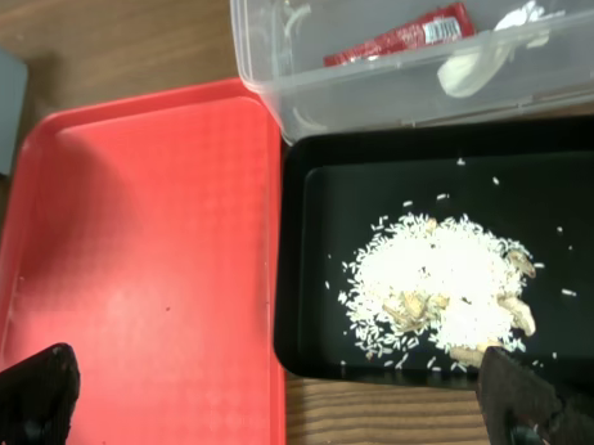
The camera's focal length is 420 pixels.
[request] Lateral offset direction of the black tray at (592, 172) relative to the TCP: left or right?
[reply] right
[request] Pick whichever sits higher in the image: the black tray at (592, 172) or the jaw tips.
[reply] the black tray at (592, 172)
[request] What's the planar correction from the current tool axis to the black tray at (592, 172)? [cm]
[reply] 23.5 centimetres to the right / 3.1 centimetres down
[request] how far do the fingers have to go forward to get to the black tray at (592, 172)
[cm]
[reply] 22.5 centimetres
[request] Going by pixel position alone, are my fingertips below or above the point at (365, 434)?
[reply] above
